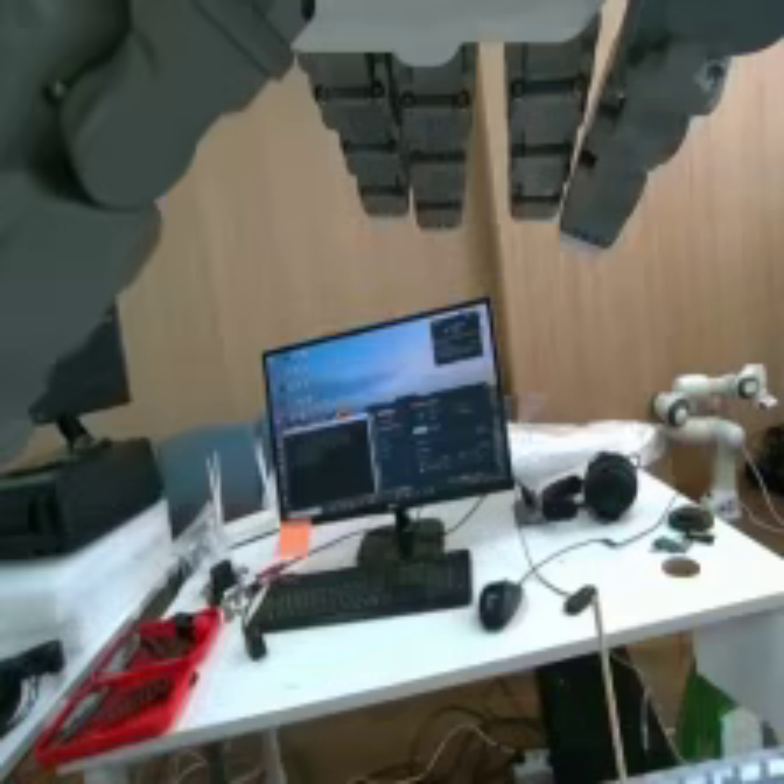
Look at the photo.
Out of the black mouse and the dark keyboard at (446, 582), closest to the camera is the black mouse.
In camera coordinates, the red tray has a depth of 32.6 inches.
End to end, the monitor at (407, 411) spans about 20.9 inches.
